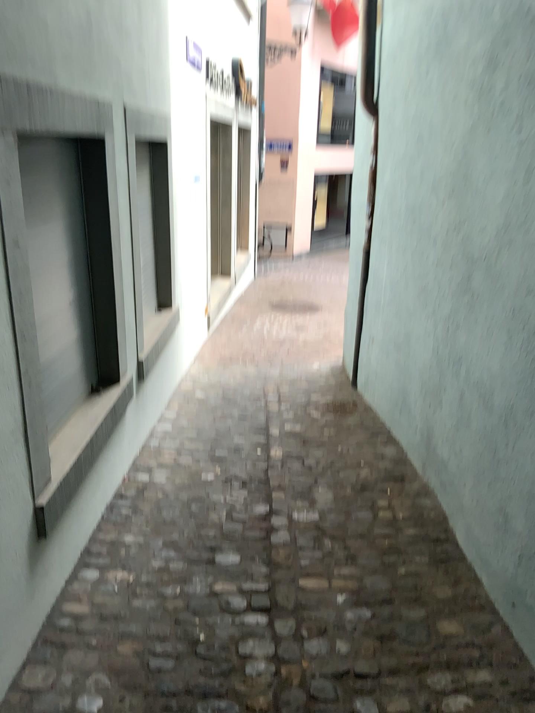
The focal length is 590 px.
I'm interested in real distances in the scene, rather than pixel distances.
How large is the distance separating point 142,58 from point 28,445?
7.54 feet

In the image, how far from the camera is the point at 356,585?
7.83ft

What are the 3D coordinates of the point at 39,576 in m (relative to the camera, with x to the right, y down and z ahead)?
(-0.78, 0.79, 2.04)

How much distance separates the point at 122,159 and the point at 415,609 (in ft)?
7.57

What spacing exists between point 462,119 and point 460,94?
0.42 ft

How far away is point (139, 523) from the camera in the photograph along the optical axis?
2699mm

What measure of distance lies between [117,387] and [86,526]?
69 cm

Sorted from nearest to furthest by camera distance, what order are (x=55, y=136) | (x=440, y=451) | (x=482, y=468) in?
(x=55, y=136)
(x=482, y=468)
(x=440, y=451)

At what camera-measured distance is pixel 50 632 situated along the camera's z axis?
6.90ft

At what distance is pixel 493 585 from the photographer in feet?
7.39

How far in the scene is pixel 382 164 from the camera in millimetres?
3930

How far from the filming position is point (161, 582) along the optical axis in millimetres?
2340

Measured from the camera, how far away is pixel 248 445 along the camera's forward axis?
11.8ft

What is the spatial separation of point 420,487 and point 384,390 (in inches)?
36.1

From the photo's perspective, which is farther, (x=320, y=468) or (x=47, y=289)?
(x=320, y=468)

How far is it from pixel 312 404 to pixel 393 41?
2.38 m

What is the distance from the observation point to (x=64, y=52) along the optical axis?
2.08 metres

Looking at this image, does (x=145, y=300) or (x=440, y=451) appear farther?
(x=145, y=300)

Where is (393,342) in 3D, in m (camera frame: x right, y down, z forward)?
(0.82, -0.04, 3.83)

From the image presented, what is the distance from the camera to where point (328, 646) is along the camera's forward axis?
6.72ft

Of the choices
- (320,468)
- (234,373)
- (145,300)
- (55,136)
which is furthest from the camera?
(234,373)

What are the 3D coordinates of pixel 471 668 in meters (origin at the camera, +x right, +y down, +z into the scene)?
(0.68, 1.07, 1.97)

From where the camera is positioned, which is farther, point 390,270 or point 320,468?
point 390,270
